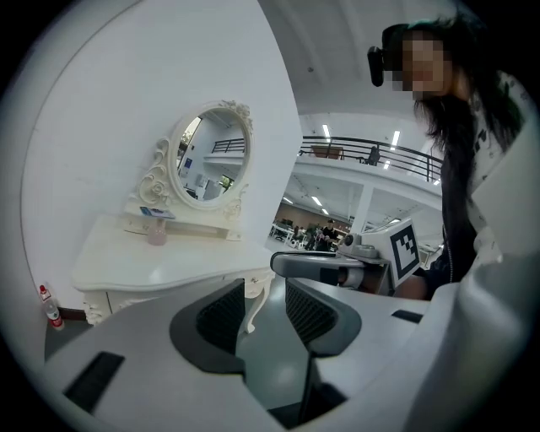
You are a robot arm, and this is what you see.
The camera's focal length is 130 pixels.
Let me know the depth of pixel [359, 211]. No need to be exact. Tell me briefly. Seen from the camera, pixel [359, 211] lies at a depth of 91 inches.
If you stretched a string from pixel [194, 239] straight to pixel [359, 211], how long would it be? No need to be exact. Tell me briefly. Measured in 3D, the distance from pixel [194, 239] to pixel [359, 211] is 112 inches.
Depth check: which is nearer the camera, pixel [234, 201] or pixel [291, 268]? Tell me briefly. Out of pixel [234, 201] and pixel [291, 268], closest to the camera is pixel [291, 268].
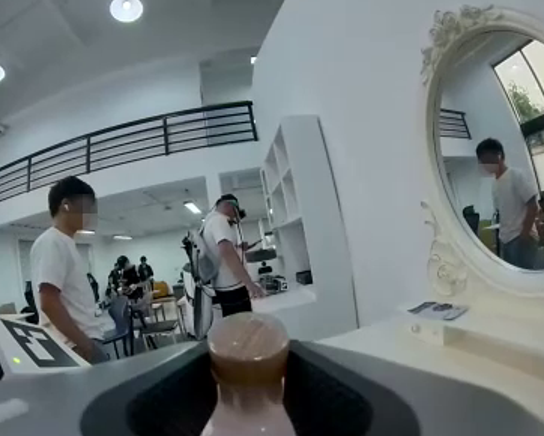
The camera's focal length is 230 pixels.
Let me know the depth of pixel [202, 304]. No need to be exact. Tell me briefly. Seen from the camera, pixel [202, 304] lies at a depth of 64 inches.
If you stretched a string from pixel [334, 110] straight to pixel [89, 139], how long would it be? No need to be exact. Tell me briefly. Measured in 3D, the distance from pixel [334, 110] to pixel [89, 139] is 173 inches.
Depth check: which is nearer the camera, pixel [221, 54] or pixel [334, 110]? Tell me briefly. Out of pixel [221, 54] and pixel [334, 110], closest to the camera is pixel [334, 110].
